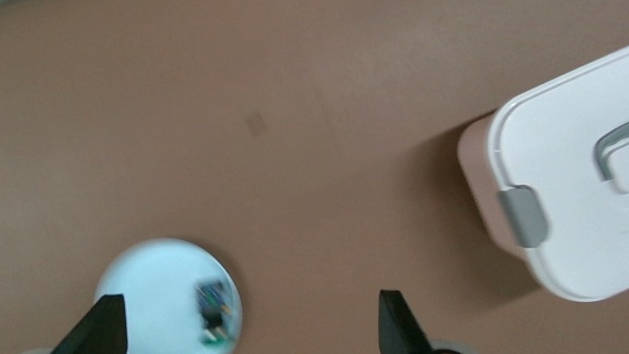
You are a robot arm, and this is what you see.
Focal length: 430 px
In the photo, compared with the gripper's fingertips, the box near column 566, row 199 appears higher.
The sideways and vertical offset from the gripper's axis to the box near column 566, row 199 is 31 centimeters to the right and 3 centimeters down.
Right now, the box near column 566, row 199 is 43 centimeters from the gripper tips.
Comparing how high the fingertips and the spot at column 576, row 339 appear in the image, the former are higher.
